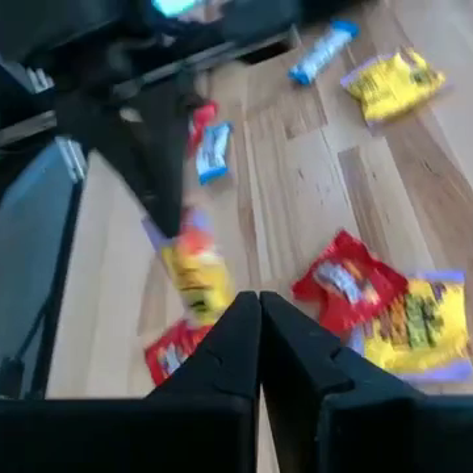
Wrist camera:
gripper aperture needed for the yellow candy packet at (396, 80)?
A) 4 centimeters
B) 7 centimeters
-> B)
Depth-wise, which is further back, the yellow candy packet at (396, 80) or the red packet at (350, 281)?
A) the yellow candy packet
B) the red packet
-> A)
